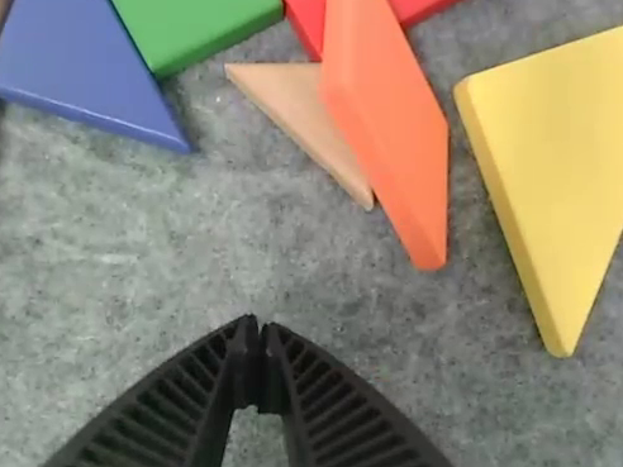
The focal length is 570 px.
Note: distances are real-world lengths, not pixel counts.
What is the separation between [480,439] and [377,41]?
0.305ft

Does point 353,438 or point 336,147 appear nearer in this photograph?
point 353,438

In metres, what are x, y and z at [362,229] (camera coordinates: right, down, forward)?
(0.012, -0.001, 0.137)

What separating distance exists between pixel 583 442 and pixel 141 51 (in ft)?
0.450

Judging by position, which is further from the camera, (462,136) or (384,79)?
(462,136)

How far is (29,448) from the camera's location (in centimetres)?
12.6

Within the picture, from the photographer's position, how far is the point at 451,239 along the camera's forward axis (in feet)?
0.458

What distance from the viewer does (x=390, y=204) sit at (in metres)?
0.118

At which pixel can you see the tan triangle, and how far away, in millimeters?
(289,100), 130 millimeters

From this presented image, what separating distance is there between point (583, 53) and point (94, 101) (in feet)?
0.357

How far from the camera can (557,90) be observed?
13.1cm

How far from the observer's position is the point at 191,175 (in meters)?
0.135

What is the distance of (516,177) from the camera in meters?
0.130

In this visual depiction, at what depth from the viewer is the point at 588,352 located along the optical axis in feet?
0.463

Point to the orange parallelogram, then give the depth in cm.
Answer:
[383,108], 11.1 cm

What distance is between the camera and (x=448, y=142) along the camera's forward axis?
5.55 inches

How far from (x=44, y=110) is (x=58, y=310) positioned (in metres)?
0.045

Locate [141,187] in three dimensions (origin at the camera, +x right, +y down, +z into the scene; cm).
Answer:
(-4.0, -1.1, 13.3)

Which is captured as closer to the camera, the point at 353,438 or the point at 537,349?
the point at 353,438
